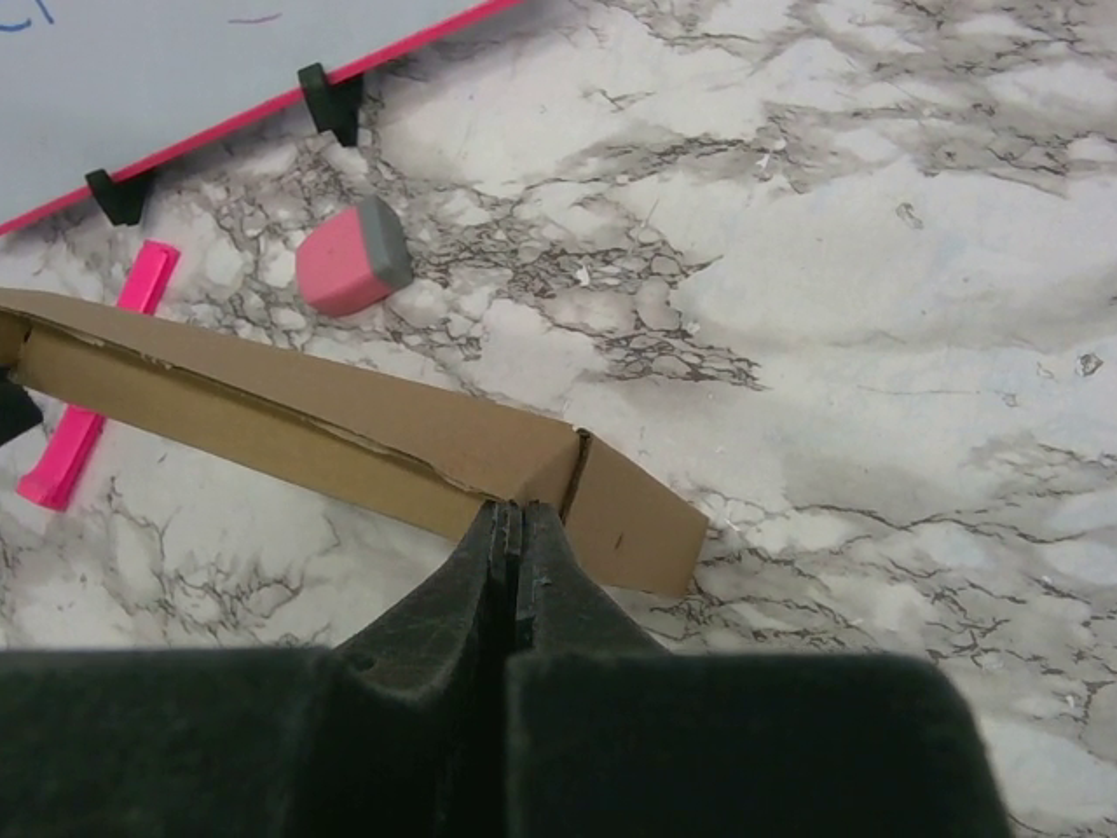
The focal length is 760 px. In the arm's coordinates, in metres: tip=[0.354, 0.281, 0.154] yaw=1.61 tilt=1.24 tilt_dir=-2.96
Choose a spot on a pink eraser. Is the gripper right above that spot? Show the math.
Pink eraser: at (349, 254)
Going straight down, the gripper lands at: (653, 579)
Offset right in the image ≈ -0.140 m
Offset up in the image ≈ 0.158 m
Image right, in the arm's axes = (cos(yaw), sin(yaw)) = (cos(1.61), sin(1.61)) = (-0.039, 0.999)
Image up, in the arm's axes = (-sin(yaw), cos(yaw)) = (-0.999, -0.039)
Move = offset right × image right + offset up × image up = -0.140 × (-0.039, 0.999) + 0.158 × (-0.999, -0.039) = (-0.152, -0.146) m
Target = tip + move = (0.354, 0.281) + (-0.152, -0.146) = (0.202, 0.135) m
Distance to move = √((-0.152)² + (-0.146)²) = 0.211 m
Lined up (within 0.02 m)? 0.211 ≥ 0.02, so no
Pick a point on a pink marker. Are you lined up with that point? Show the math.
Pink marker: at (46, 484)
Going straight down, the gripper lands at: (653, 579)
Offset right in the image ≈ -0.339 m
Offset up in the image ≈ 0.072 m
Image right, in the arm's axes = (cos(yaw), sin(yaw)) = (cos(1.61), sin(1.61)) = (-0.039, 0.999)
Image up, in the arm's axes = (-sin(yaw), cos(yaw)) = (-0.999, -0.039)
Move = offset right × image right + offset up × image up = -0.339 × (-0.039, 0.999) + 0.072 × (-0.999, -0.039) = (-0.059, -0.341) m
Target = tip + move = (0.354, 0.281) + (-0.059, -0.341) = (0.295, -0.060) m
Distance to move = √((-0.059)² + (-0.341)²) = 0.346 m
Lined up (within 0.02 m)? 0.346 ≥ 0.02, so no
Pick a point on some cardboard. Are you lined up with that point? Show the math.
Cardboard: at (402, 446)
Going straight down, the gripper lands at: (653, 579)
Offset right in the image ≈ -0.029 m
Offset up in the image ≈ 0.018 m
Image right, in the arm's axes = (cos(yaw), sin(yaw)) = (cos(1.61), sin(1.61)) = (-0.039, 0.999)
Image up, in the arm's axes = (-sin(yaw), cos(yaw)) = (-0.999, -0.039)
Move = offset right × image right + offset up × image up = -0.029 × (-0.039, 0.999) + 0.018 × (-0.999, -0.039) = (-0.017, -0.030) m
Target = tip + move = (0.354, 0.281) + (-0.017, -0.030) = (0.337, 0.251) m
Distance to move = √((-0.017)² + (-0.030)²) = 0.034 m
Lined up (within 0.02 m)? 0.034 ≥ 0.02, so no
